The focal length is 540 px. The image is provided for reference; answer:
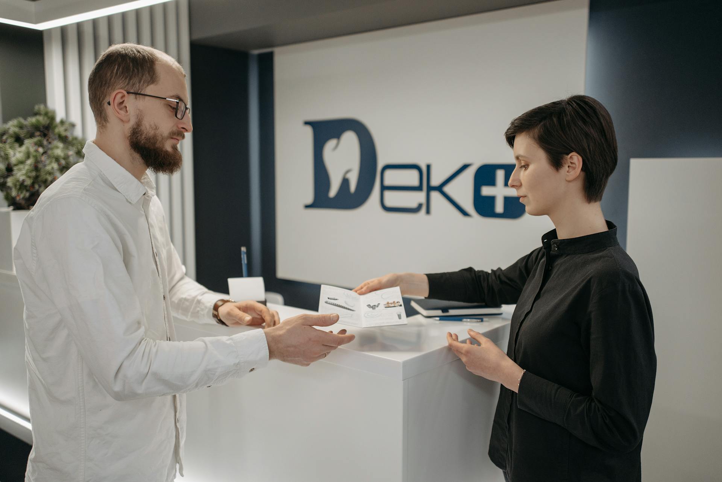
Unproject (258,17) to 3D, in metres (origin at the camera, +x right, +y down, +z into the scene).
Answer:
(-0.78, -1.71, 4.12)

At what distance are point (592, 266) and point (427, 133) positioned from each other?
3.06 metres

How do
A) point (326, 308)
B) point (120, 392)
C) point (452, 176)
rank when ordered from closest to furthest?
point (120, 392) → point (326, 308) → point (452, 176)

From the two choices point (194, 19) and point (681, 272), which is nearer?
point (681, 272)

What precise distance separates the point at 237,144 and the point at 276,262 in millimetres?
1229

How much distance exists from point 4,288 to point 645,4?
4.16 metres

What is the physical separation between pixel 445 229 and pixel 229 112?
240 cm

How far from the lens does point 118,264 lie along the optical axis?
1381 mm

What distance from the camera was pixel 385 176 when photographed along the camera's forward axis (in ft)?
15.0

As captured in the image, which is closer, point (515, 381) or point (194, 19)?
point (515, 381)

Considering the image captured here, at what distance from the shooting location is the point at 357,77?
4.65 meters

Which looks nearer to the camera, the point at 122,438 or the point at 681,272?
the point at 122,438

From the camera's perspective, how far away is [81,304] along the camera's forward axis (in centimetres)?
132

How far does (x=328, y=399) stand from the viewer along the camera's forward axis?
5.48ft

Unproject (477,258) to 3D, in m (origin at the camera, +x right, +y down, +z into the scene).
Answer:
(0.88, 0.13, 4.06)

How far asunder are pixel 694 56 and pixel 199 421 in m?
3.23

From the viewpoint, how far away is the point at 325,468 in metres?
1.70

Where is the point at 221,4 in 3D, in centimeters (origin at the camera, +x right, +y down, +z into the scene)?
(-112, -190, 433)

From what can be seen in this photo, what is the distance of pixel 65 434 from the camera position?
1.47 meters

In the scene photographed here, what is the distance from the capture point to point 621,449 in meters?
1.31

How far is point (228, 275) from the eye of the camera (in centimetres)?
530

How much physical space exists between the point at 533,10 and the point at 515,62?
346mm

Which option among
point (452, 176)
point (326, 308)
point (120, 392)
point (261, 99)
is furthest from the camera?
point (261, 99)
